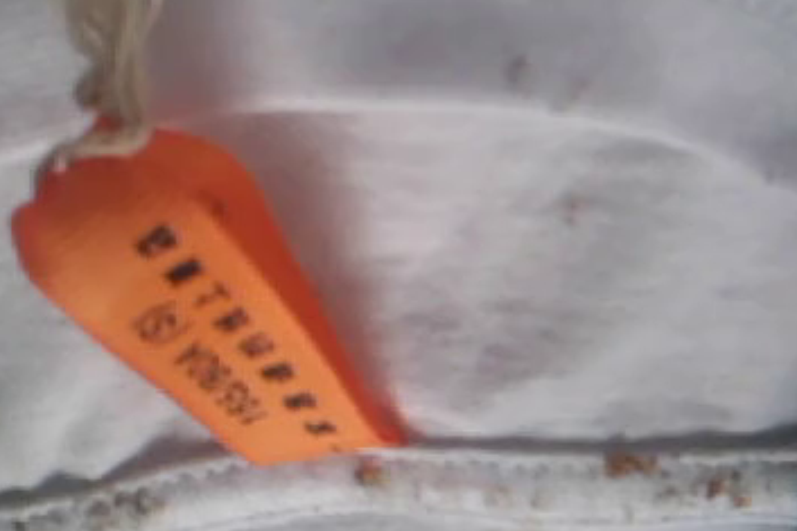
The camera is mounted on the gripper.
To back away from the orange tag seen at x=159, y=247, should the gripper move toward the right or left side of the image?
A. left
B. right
B
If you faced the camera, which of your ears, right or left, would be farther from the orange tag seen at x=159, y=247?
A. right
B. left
B
